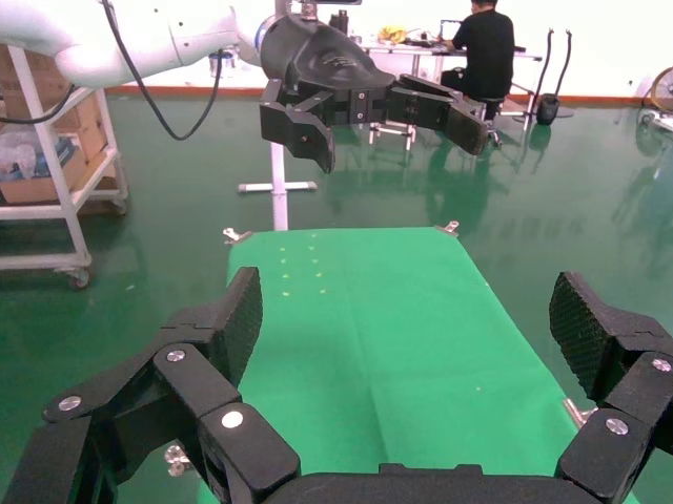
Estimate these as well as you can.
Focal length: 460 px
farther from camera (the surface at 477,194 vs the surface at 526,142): the surface at 526,142
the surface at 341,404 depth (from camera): 2.5 ft
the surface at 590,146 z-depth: 12.6 ft
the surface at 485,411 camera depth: 2.5 ft
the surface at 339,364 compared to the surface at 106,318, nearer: the surface at 339,364
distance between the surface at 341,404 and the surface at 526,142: 12.6 ft
